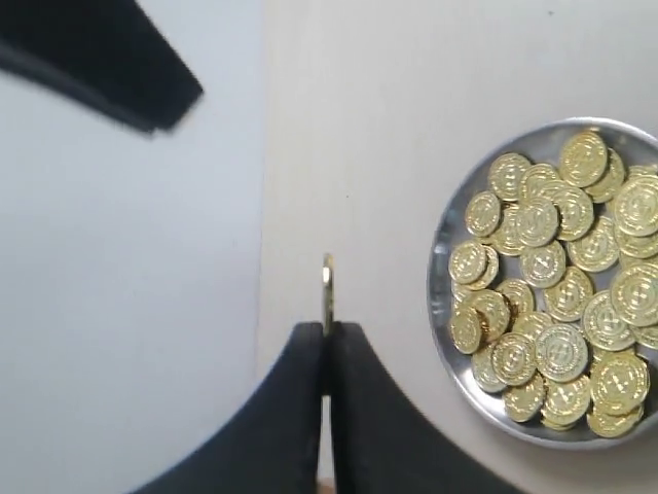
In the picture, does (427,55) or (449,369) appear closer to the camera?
(449,369)

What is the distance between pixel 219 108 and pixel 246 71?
96mm

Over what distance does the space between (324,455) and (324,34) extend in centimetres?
52.2

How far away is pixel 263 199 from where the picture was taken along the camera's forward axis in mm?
765

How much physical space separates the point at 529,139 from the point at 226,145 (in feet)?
1.654

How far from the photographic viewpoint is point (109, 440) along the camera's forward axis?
555 millimetres

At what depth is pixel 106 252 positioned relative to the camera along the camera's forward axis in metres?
0.615

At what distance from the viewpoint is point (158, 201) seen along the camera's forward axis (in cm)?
67.2

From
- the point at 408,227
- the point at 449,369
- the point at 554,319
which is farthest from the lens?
the point at 408,227

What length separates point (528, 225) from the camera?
1.131ft

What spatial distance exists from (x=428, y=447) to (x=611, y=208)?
28.2 centimetres

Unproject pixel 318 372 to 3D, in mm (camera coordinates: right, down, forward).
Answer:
(-2, 27, 92)

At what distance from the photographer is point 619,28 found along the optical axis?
1.050 feet

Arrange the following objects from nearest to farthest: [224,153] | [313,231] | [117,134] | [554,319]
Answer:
[554,319], [313,231], [117,134], [224,153]

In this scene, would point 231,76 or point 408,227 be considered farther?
point 231,76

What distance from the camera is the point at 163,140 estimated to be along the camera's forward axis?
0.705 metres

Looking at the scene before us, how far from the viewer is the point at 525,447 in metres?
0.323

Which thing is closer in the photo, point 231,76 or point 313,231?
point 313,231

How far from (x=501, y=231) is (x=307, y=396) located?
0.314 meters

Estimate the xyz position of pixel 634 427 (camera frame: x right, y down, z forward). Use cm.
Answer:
(15.5, 10.2, 25.7)

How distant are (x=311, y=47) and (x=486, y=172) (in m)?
0.425

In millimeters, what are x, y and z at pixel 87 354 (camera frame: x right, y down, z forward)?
(-267, 145, 570)

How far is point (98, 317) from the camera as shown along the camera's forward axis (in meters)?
0.587
